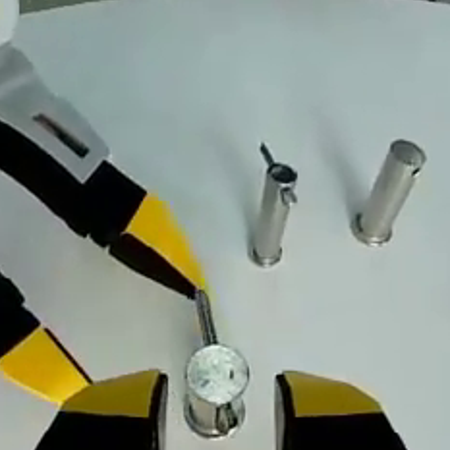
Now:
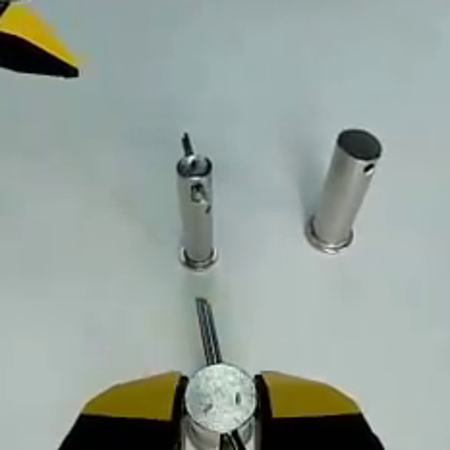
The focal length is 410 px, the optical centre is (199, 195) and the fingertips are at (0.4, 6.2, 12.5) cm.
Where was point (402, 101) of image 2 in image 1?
[413, 106]
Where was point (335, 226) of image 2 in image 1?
[380, 223]
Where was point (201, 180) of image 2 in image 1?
[288, 185]
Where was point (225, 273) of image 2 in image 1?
[285, 268]
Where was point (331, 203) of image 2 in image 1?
[379, 203]
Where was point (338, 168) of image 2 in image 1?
[389, 172]
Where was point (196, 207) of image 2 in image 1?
[277, 209]
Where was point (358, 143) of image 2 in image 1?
[406, 152]
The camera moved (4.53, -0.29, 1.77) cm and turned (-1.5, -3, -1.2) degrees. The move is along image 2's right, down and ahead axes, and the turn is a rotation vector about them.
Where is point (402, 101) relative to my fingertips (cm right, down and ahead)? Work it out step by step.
Same point in image 1: (413, 106)
Lens distortion: too large to triangulate
Estimated depth ≈ 28.5 cm
Right of the camera ≈ 15.8 cm
Down from the camera ≈ -7.4 cm
Offset = (right, down, depth) - fingertips = (15.8, -7.4, 28.5) - (0.4, 6.2, 12.5) = (15.4, -13.6, 16.0) cm
Between the fingers? no
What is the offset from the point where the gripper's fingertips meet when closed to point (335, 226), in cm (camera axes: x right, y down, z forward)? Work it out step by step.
Same point in image 1: (380, 223)
Lens distortion: too large to triangulate
Estimated depth ≈ 18.8 cm
Right of the camera ≈ 6.5 cm
Down from the camera ≈ 1.5 cm
Offset = (right, down, depth) - fingertips = (6.5, 1.5, 18.8) - (0.4, 6.2, 12.5) = (6.1, -4.7, 6.3) cm
Between the fingers? no
